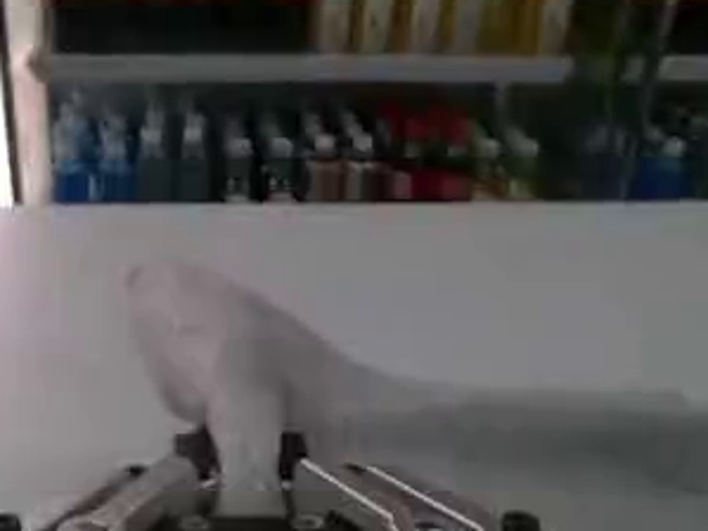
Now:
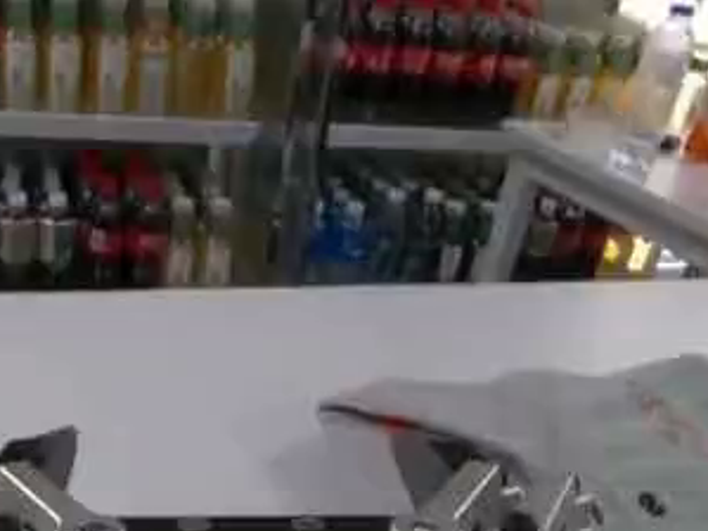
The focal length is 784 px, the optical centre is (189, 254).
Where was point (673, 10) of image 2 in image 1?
out of view
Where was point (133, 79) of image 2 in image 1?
[447, 18]
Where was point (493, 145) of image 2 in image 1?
out of view
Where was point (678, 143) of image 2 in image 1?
out of view
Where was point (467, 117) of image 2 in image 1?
out of view
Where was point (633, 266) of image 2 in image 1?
out of view
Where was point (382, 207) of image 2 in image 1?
out of view
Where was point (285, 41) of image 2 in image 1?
out of view
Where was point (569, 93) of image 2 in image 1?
out of view
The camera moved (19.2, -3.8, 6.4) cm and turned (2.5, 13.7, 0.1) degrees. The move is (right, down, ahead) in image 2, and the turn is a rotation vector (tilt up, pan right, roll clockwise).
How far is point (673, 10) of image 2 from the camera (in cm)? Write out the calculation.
Same point in image 1: out of view, so can't triangulate
Depth ~ 104.6 cm
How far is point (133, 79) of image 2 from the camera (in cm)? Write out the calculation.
Same point in image 1: (447, 18)
Lens distortion: small
Corrected for the turn = (447, 18) rotated by (-2.5, -13.7, -0.1) degrees = (249, 65)
Shift in x = 249 - 133 = 116 px
Pixels from centre = 249 - 189 = 60 px
Depth = (focal length * move right - pixels from centre * move ahead) / shift = (784 * 19.2 - 60 * 6.4) / 116 = (15052.8 - 384) / 116 = 14668.8 / 116 = 126.5 cm
